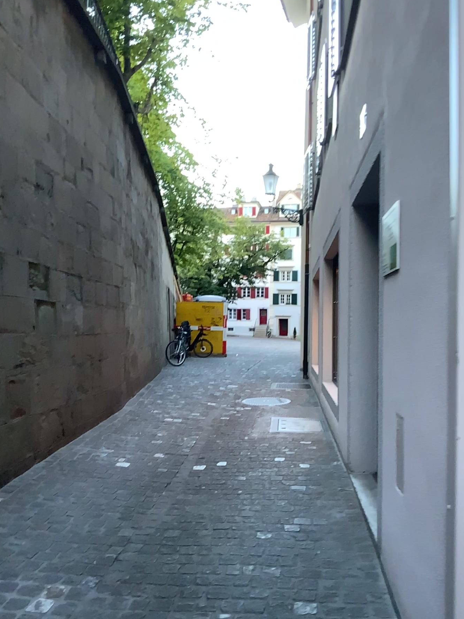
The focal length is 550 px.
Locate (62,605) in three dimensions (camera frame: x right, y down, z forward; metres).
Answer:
(-0.75, 1.30, 2.44)

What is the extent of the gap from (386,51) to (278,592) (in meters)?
2.55

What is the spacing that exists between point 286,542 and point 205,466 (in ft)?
4.98

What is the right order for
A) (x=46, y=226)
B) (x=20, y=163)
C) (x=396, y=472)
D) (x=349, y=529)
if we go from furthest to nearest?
(x=46, y=226) > (x=20, y=163) > (x=349, y=529) > (x=396, y=472)

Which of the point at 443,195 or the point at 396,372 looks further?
the point at 396,372

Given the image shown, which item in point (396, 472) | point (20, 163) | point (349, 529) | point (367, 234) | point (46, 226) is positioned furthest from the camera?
point (46, 226)

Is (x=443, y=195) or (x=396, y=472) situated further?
(x=396, y=472)

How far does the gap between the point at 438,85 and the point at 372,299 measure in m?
2.36

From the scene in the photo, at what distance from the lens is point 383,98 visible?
2.67 metres

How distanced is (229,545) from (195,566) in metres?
0.29

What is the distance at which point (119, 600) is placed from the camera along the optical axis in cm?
247

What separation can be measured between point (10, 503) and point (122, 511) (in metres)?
0.73

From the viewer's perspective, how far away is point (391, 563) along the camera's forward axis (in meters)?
2.40

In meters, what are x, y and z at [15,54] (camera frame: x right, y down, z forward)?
(-1.70, -2.00, 4.33)

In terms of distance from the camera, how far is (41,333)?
4729mm

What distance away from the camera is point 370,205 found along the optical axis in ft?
12.1

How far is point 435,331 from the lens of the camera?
5.59ft

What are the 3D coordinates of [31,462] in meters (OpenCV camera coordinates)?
(-1.57, 1.19, 4.33)

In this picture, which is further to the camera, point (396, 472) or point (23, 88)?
point (23, 88)

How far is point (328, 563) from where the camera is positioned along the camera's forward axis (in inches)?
108

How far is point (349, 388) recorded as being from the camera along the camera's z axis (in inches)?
177

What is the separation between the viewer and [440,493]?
1610 mm

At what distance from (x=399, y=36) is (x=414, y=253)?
3.09 ft
